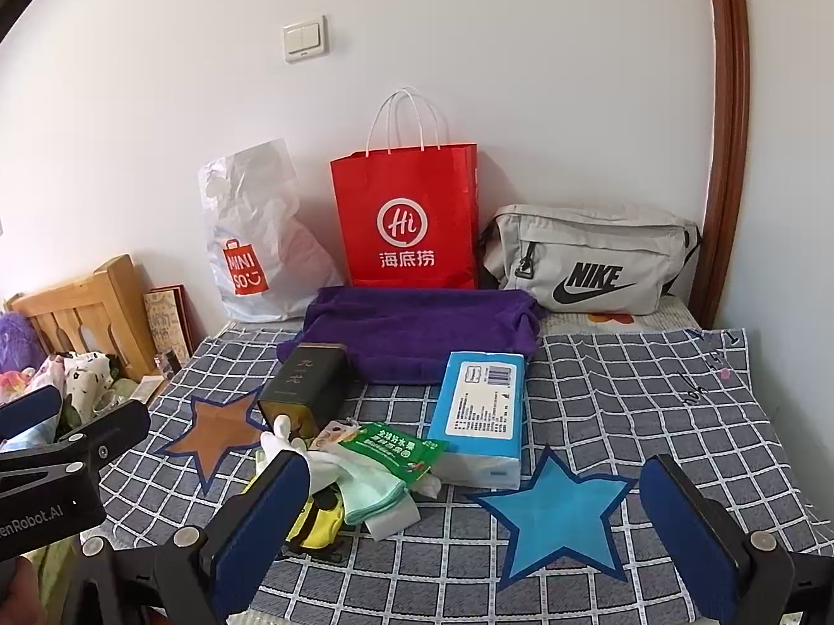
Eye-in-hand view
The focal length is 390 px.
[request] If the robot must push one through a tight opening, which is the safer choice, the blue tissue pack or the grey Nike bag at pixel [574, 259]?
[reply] The blue tissue pack.
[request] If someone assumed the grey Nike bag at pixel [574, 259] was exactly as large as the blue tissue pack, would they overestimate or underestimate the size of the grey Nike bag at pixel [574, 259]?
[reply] Underestimate.
